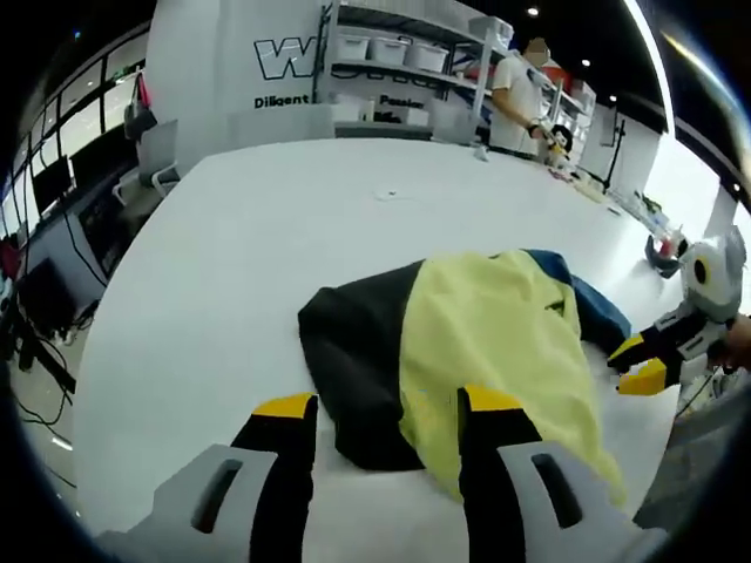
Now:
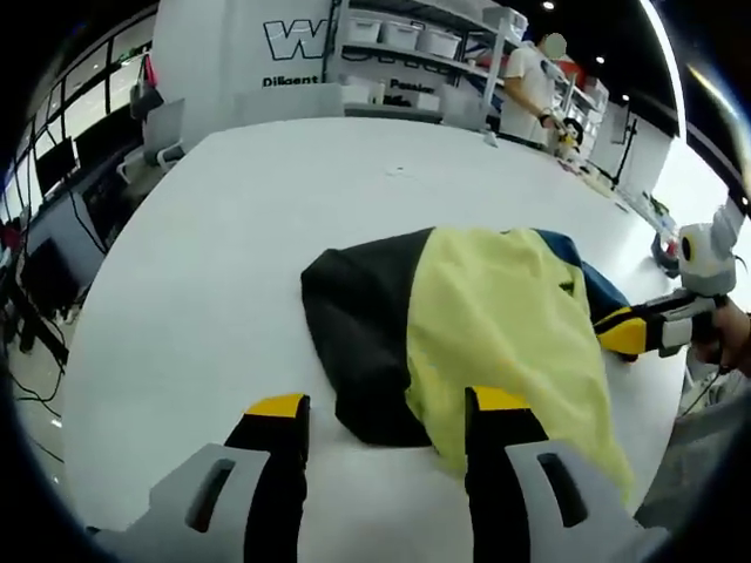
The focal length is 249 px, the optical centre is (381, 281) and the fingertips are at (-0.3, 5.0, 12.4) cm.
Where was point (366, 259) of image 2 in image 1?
[360, 295]
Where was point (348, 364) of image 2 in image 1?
[345, 399]
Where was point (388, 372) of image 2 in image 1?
[383, 406]
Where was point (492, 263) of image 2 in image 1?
[482, 288]
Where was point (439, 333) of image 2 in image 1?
[430, 365]
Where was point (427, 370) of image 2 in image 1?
[418, 397]
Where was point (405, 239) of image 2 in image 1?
[397, 274]
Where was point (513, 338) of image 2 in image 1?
[502, 367]
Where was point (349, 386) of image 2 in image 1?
[346, 418]
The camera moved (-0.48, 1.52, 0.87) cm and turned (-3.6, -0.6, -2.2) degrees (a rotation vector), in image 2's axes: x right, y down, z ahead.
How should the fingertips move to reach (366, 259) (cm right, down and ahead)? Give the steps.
Match in image 1: (360, 295)
Lens distortion: small
Without the rotation = (360, 295) rotated by (3.6, 0.6, 2.2) degrees = (362, 279)
Parallax in y = 279 − 259 = 20 px
Pixels from centre = 279 − 281 = -2 px
Depth = (focal length × move down − pixels from centre × move ahead) ÷ parallax = (249 × 1.52 − (-2) × 0.87) ÷ 20 = (378.48 − (-1.74)) ÷ 20 = 380.22 ÷ 20 = 19.0 cm
Right of the camera = (x − centre x) × depth ÷ focal length = (366 − 381) × 19.0 ÷ 249 = -1.1 cm
Down from the camera = (y − centre y) × depth ÷ focal length = (259 − 281) × 19.0 ÷ 249 = -1.7 cm
Offset = (right, down, depth) − fingertips = (-1.1, -1.7, 19.0) − (-0.3, 5.0, 12.4) = (-0.8, -6.7, 6.6) cm
Would closing now pinch that exact spot? no
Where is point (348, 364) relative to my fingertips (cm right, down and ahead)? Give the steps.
Match in image 1: (345, 399)
Lens distortion: too large to triangulate
Depth by eye ≈ 13.9 cm
Right of the camera ≈ -1.9 cm
Down from the camera ≈ 4.9 cm
Offset = (right, down, depth) − fingertips = (-1.9, 4.9, 13.9) − (-0.3, 5.0, 12.4) = (-1.6, -0.1, 1.5) cm
Would closing now pinch that exact spot? maybe
